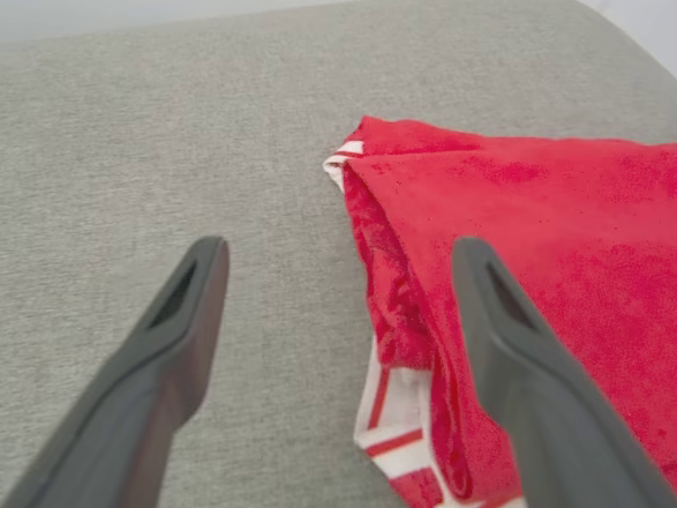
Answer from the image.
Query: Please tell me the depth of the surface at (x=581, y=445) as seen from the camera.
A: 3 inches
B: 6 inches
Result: A
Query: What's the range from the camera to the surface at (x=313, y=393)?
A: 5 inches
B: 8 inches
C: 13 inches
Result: B
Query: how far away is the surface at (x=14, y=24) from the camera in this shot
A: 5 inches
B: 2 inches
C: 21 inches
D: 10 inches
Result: C
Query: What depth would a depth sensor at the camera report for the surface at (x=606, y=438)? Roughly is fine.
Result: 3 inches
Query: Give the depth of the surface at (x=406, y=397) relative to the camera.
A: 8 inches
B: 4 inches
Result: A
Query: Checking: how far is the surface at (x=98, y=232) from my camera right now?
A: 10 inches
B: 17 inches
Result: A
